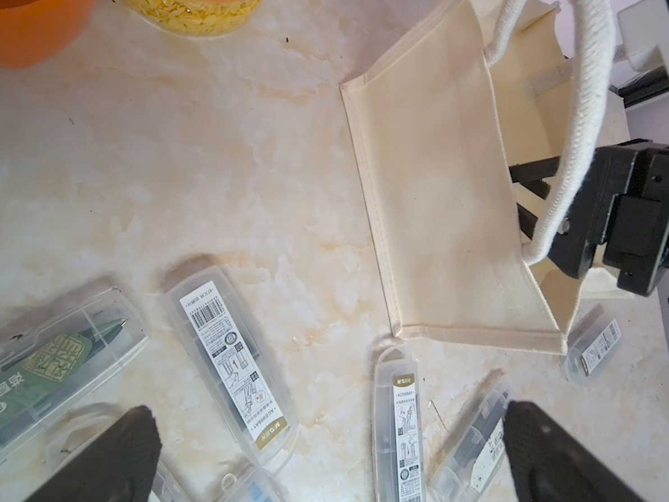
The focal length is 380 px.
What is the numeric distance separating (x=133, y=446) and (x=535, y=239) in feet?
0.68

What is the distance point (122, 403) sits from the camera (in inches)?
9.48

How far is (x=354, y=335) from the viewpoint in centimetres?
33.3

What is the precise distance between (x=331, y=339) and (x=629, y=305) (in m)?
0.53

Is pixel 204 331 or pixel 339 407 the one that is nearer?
pixel 204 331

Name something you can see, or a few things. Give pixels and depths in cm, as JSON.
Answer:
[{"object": "table", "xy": [19, 215], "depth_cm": 22.2}]

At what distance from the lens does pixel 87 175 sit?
9.54 inches

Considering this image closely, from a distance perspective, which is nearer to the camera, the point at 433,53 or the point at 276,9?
the point at 433,53

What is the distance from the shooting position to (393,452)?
0.32 meters

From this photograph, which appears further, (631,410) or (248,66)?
(631,410)

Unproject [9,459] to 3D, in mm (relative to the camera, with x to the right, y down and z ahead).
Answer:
(-178, 106, 211)

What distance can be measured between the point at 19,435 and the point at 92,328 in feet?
0.19

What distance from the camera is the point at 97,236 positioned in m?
0.24

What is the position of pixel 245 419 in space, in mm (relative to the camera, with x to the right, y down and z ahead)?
(-60, 105, 260)

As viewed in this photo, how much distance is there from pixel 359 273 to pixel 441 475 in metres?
0.18

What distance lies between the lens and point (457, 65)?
0.26 meters

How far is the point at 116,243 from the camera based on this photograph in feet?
0.81

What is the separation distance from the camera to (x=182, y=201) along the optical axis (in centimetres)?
27.2
